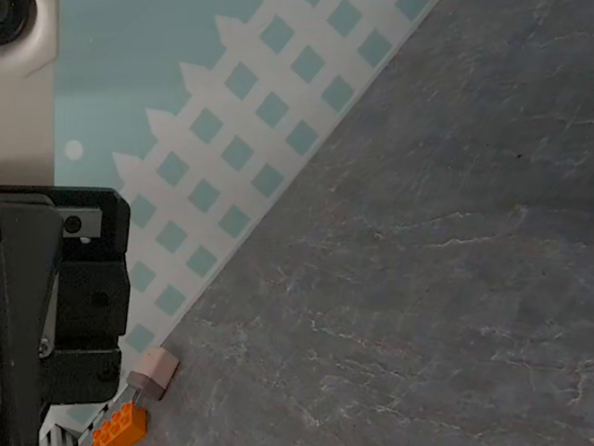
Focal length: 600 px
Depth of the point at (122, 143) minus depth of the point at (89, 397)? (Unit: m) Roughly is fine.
0.48
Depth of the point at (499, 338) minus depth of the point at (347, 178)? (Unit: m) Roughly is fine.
-0.21
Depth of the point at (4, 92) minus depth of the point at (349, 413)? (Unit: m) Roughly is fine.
-0.28
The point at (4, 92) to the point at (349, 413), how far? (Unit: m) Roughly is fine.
0.34
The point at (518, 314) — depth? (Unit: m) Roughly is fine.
0.41
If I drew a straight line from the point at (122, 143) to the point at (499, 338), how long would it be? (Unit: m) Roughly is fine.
0.43
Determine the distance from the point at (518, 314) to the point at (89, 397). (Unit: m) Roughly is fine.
0.28
